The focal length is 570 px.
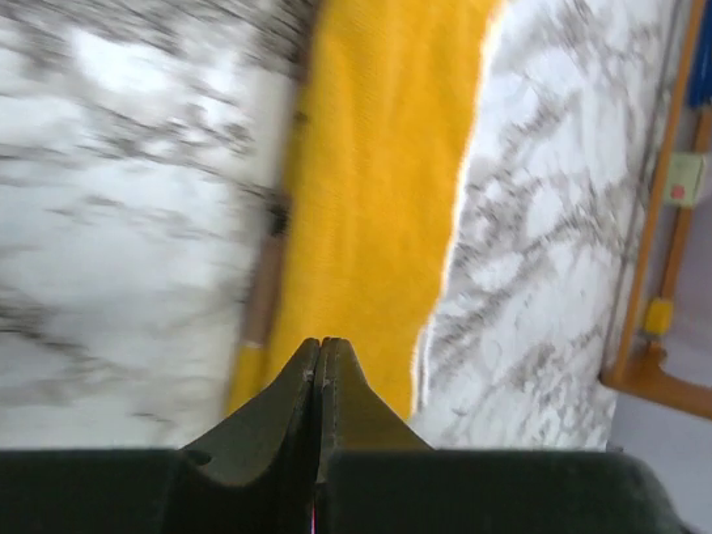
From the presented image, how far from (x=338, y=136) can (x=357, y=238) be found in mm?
45

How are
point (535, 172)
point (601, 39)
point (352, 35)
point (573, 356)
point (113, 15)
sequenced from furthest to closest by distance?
point (573, 356)
point (601, 39)
point (535, 172)
point (352, 35)
point (113, 15)

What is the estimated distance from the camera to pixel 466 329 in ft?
1.213

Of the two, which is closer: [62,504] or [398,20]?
[62,504]

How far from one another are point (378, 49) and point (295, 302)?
0.104 m

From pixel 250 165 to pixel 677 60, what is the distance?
57.8 centimetres

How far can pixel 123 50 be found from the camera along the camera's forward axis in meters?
0.163

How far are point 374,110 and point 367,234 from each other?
0.052 metres

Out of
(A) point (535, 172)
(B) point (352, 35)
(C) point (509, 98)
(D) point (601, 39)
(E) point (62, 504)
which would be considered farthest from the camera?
(D) point (601, 39)

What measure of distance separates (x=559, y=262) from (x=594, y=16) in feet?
0.626

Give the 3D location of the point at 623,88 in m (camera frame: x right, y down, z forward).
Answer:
(0.239, -0.159, 0.510)

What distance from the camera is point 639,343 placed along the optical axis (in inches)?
28.08

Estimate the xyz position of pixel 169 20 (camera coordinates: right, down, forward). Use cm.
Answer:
(-5.6, -7.5, 17.2)

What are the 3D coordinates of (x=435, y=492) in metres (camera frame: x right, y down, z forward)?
(0.005, 0.013, 0.032)

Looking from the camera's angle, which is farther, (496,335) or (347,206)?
(496,335)

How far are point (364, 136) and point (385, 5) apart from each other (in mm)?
51

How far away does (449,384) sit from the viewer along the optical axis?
1.209 feet

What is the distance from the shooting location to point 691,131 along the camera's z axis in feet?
2.262

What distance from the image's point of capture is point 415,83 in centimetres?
24.8

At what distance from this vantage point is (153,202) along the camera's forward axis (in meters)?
0.180

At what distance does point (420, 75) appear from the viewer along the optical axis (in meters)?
0.250

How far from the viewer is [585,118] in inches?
17.88
